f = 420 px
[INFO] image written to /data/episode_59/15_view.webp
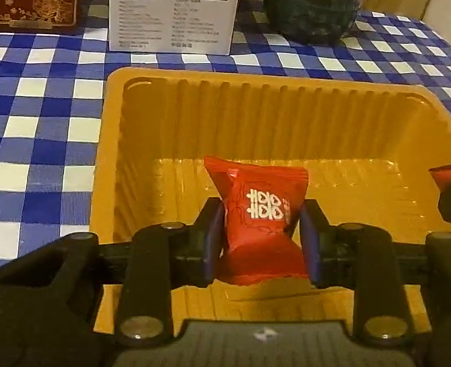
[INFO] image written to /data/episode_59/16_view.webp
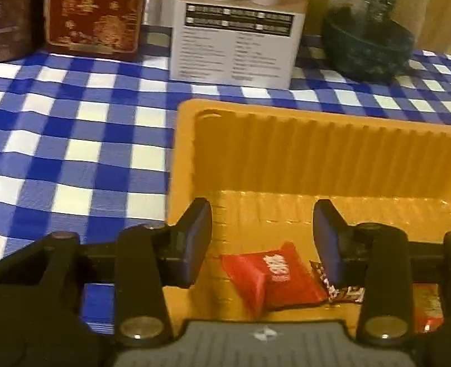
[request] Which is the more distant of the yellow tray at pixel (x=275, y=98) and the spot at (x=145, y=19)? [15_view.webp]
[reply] The spot at (x=145, y=19)
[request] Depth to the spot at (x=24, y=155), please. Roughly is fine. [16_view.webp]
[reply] About 31 cm
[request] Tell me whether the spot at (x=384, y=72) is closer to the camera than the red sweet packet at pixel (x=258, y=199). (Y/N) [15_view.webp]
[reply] N
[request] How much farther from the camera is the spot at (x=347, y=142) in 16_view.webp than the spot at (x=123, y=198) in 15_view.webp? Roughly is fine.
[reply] 9 cm
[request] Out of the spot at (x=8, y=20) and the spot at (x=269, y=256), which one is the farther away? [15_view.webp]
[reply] The spot at (x=8, y=20)
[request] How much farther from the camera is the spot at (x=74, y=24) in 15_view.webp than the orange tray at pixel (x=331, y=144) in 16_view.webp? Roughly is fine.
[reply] 10 cm
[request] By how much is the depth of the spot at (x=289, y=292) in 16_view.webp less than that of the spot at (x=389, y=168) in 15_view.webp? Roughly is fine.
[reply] 11 cm
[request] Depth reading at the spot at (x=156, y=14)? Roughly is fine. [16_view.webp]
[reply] About 51 cm
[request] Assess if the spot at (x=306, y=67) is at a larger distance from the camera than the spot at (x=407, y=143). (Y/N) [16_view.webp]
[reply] Y
